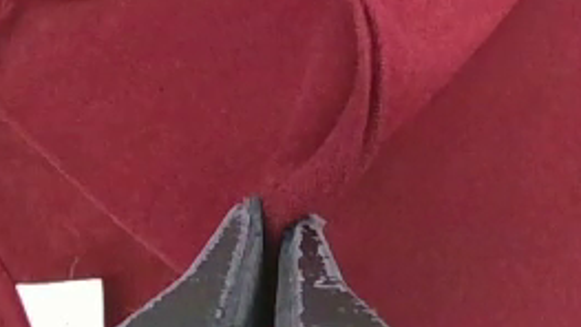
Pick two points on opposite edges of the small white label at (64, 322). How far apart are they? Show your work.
Physical span ≈ 2.2 cm
Edge pixels: (31, 326), (101, 319)
Apparent span = √((101 - 31)² + (326 - 319)²) = 70 px
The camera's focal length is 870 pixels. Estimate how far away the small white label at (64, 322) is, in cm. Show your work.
Distance = focal length · physical span / apparent span = 870 · 2.2 / 70 = 27.3 cm
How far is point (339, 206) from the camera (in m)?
0.297
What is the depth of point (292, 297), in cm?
10.3
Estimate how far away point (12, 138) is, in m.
0.272
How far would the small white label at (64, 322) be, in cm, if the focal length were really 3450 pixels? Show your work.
Distance = focal length · physical span / apparent span = 3450 · 2.2 / 70 = 108.4 cm
